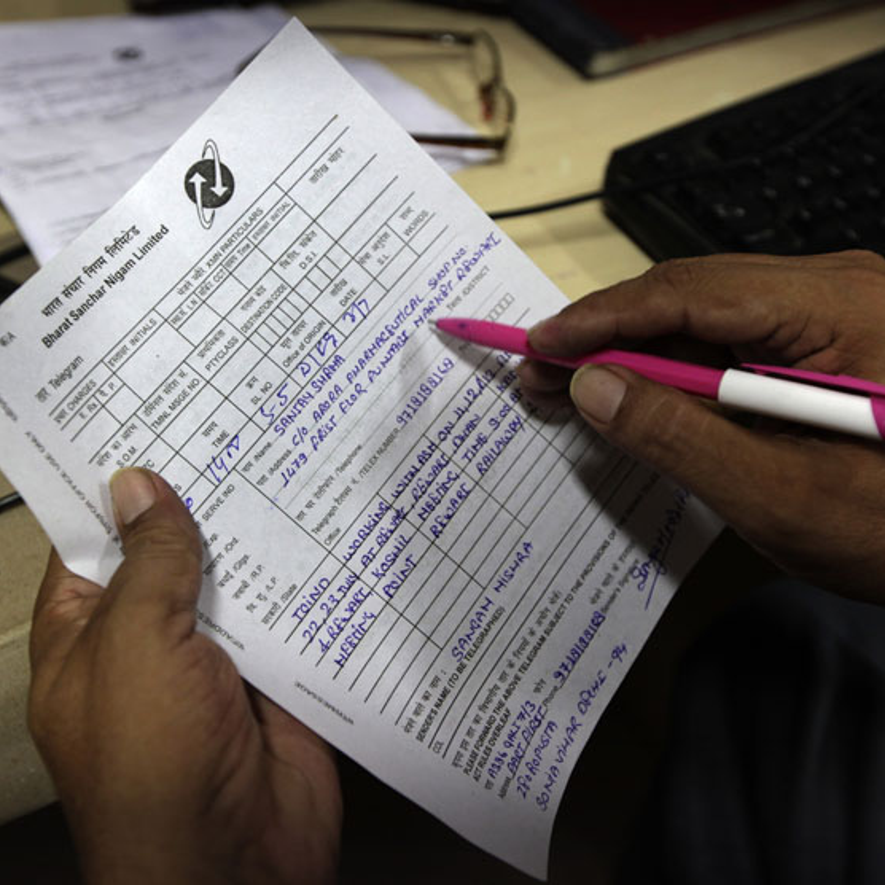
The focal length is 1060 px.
Distance, pixel (86, 300) to the pink pen located at (740, 385)?
Options: 10.7 cm | 17.8 cm | 6.5 cm | 29.4 cm
17.8 cm
Distance, the eyeglasses located at (479, 69) to pixel (260, 257)?
Options: 42.1 cm | 25.6 cm
25.6 cm
Distance, pixel (374, 732) to pixel (503, 758)?
Options: 2.1 cm | 4.1 cm
4.1 cm
How far into the scene is the pink pen located at (740, 385), counting from the camera?
Options: 28.7 cm | 11.1 cm | 17.8 cm
28.7 cm
I need to know which of the eyeglasses and pixel (374, 732) is farther from the camera.
Options: the eyeglasses | pixel (374, 732)
the eyeglasses
Need depth of pixel (503, 758) from the camera.
Options: 45.4 cm | 30.8 cm | 67.1 cm | 99.1 cm
30.8 cm
What's the depth of pixel (260, 257) in this frame?
Options: 30.3 cm | 17.2 cm
30.3 cm
So how far away from us is pixel (86, 300) in this picture?
Options: 89.5 cm | 28.6 cm | 50.6 cm | 16.2 cm
28.6 cm
